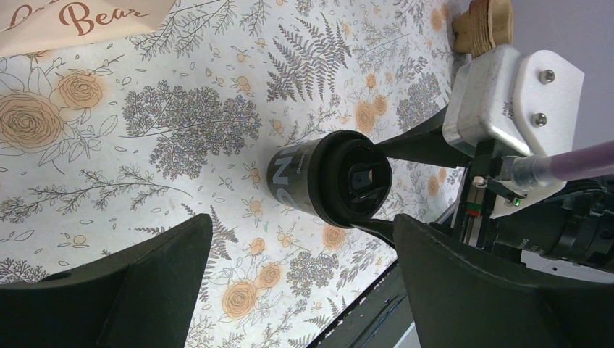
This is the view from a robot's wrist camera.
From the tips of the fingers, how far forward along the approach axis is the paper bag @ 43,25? about 0.130 m
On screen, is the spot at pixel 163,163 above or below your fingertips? above
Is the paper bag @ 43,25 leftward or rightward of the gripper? left
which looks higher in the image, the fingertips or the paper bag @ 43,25 the paper bag @ 43,25
